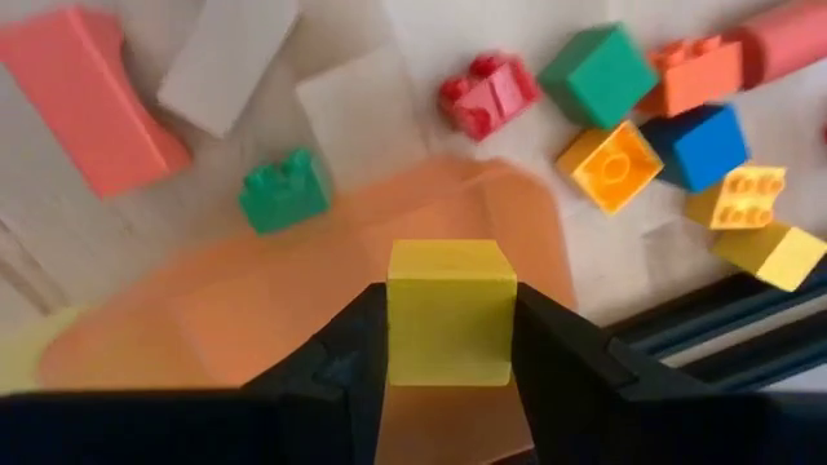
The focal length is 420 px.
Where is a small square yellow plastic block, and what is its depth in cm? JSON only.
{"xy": [452, 278], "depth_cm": 9.3}
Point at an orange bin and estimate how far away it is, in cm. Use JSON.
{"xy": [222, 311], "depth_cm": 21.5}
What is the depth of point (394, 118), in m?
0.19
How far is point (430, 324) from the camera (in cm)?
9.5
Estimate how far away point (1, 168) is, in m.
0.18
